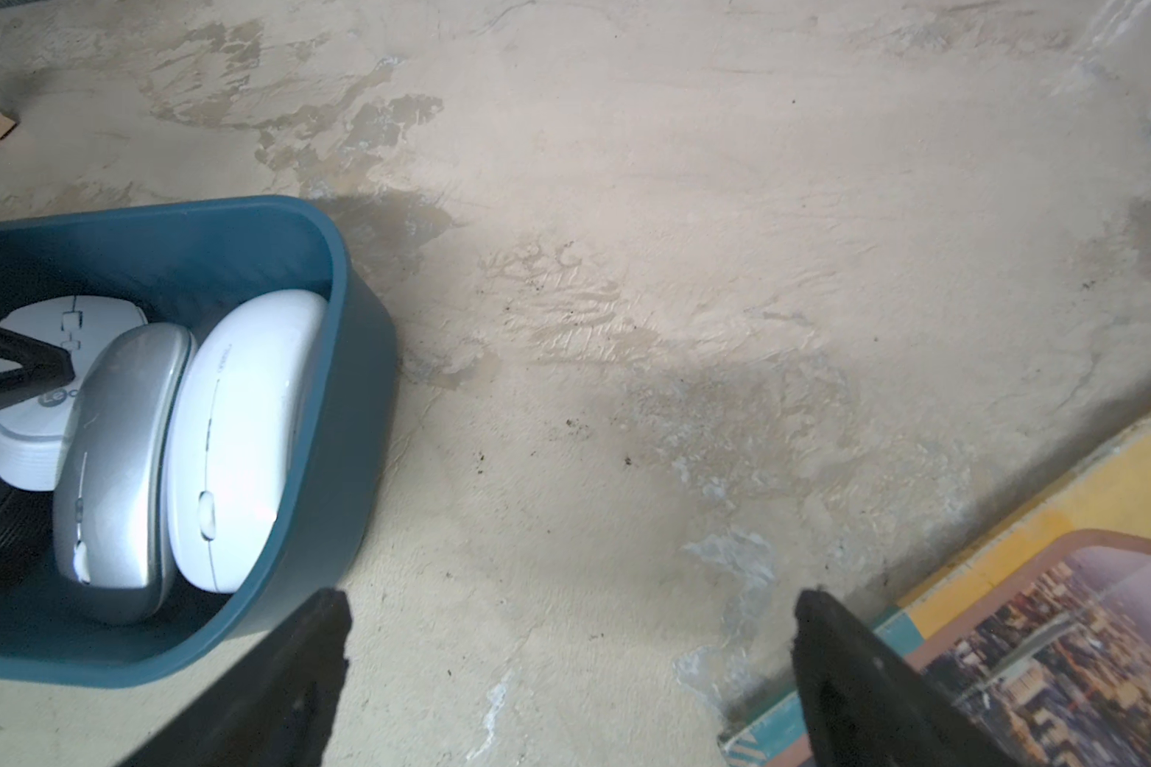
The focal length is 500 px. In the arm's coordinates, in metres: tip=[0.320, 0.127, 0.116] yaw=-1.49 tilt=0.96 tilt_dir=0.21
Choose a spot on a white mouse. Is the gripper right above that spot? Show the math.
White mouse: at (241, 395)
Spot straight below the gripper: (621, 625)
Gap right in the image ≈ -0.133 m
Gap up in the image ≈ 0.069 m
Image right, in the arm's axes = (cos(yaw), sin(yaw)) = (cos(-1.49), sin(-1.49)) = (0.081, -0.997)
Image up, in the arm's axes = (-sin(yaw), cos(yaw)) = (0.997, 0.081)
Move = gap right × image right + gap up × image up = -0.133 × (0.081, -0.997) + 0.069 × (0.997, 0.081) = (0.058, 0.138) m
New position = tip + move = (0.320, 0.127) + (0.058, 0.138) = (0.378, 0.265) m
Distance to move = √(0.058² + 0.138²) = 0.150 m
Lined up (within 0.02 m)? 0.150 ≥ 0.02, so no
